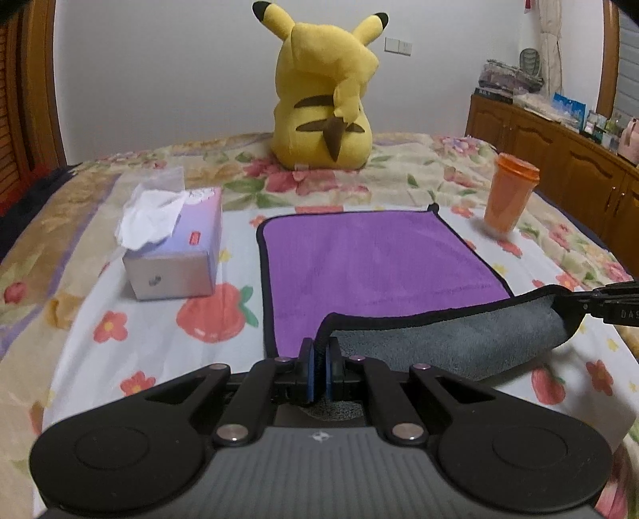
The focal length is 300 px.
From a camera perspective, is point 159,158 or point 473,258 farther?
point 159,158

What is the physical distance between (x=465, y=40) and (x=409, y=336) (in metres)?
2.083

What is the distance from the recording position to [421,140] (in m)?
0.919

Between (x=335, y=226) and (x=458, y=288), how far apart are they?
18.6 cm

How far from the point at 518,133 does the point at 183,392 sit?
1.871 m

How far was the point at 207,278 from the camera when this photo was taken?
28.0 centimetres

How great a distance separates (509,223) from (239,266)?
1.390 feet

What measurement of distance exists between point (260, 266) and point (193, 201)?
115 mm

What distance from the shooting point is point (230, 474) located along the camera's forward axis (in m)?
0.045

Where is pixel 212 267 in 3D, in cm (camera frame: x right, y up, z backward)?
(-11.1, 0.9, -28.6)

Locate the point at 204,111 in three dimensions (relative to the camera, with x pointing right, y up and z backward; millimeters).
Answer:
(-634, 879, -1325)

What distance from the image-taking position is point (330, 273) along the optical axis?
1.083ft

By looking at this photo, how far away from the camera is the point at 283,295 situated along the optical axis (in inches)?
11.69

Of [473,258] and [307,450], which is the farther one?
[473,258]

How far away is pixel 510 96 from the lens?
1.272m

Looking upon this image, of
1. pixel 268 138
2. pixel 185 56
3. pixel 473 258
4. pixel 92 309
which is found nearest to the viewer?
pixel 92 309

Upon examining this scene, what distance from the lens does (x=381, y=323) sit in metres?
0.182

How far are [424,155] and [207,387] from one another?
91.1cm

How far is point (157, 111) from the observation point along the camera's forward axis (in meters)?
1.236

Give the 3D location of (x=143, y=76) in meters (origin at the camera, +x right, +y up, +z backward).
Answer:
(-0.941, 1.048, -1.082)

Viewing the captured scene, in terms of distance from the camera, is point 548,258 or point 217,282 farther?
point 548,258

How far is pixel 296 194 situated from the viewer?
0.543 m

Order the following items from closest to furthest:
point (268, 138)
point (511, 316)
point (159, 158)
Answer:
point (511, 316), point (159, 158), point (268, 138)
